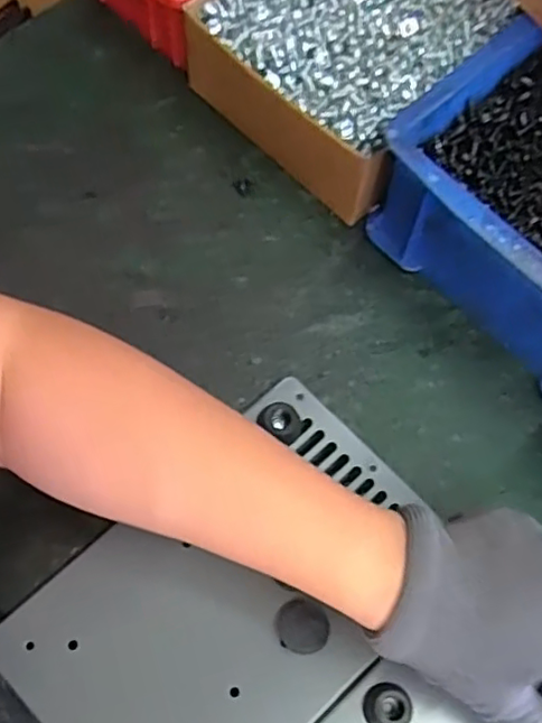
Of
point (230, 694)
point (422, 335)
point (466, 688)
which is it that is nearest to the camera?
point (466, 688)

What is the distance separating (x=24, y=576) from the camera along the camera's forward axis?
34.6cm

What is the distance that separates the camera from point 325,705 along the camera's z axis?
0.313 meters

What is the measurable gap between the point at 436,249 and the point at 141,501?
0.249 metres

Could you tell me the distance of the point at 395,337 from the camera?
43.6 cm

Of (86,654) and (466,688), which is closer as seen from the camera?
(466,688)

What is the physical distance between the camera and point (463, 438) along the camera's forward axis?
1.335 ft

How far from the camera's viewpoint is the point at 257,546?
0.277m

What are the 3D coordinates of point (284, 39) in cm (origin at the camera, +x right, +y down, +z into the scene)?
(0.7, -18.4, 45.9)

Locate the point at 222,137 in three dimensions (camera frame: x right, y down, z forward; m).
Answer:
(-0.035, -0.143, 0.504)

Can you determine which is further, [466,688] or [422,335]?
[422,335]

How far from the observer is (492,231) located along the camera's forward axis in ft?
1.240

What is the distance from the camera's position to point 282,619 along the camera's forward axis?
1.086ft

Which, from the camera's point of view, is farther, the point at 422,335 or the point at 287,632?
the point at 422,335

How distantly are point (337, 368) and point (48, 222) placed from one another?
0.210 metres

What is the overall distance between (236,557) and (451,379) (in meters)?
0.202

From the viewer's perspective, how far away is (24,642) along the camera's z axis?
0.320 meters

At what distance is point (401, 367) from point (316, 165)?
0.135m

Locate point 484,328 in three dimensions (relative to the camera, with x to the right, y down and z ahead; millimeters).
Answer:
(134, -13, 440)

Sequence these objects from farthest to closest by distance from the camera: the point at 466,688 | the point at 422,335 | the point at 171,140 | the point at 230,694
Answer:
the point at 171,140 > the point at 422,335 > the point at 230,694 > the point at 466,688

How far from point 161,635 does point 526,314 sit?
27.6 cm

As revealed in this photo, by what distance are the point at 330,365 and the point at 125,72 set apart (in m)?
0.265

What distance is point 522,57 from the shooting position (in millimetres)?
453
